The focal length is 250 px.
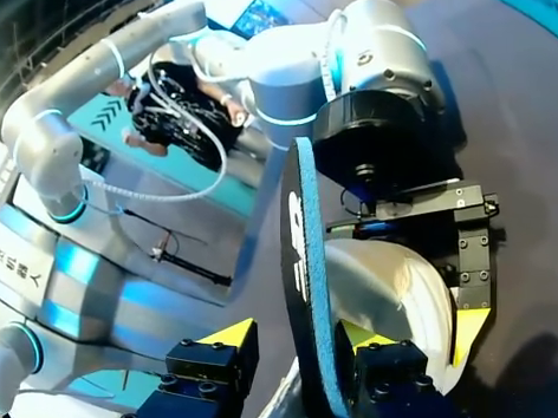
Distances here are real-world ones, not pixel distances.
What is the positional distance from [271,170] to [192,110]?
0.804m

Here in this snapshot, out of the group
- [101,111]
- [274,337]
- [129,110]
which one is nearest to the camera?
[274,337]

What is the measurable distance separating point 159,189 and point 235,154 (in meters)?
1.366

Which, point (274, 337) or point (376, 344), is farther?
point (274, 337)

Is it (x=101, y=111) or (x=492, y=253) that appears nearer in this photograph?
(x=492, y=253)

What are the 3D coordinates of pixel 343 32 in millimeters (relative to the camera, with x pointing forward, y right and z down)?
(211, 64, -192)

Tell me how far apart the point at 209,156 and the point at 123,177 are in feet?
4.592

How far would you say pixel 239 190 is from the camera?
2.669m

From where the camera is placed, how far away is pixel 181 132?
1186mm

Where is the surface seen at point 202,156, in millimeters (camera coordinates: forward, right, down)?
(1242, -399, -278)

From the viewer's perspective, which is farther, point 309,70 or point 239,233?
point 239,233

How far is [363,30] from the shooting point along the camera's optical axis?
190mm

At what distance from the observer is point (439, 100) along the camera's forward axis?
16.5 centimetres

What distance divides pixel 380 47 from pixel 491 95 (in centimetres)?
13.8

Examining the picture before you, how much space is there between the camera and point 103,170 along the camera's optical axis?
196.3 centimetres

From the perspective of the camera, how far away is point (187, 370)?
0.069 meters

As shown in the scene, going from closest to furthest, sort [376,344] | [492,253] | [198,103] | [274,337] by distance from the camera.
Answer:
[376,344] → [492,253] → [274,337] → [198,103]

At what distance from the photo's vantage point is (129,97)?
1.175 m

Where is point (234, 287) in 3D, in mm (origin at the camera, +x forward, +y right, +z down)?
(440, -84, 144)

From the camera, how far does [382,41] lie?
0.569 ft

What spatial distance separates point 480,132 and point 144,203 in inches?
95.22

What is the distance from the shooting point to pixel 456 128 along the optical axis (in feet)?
0.664

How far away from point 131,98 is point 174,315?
124.4 cm
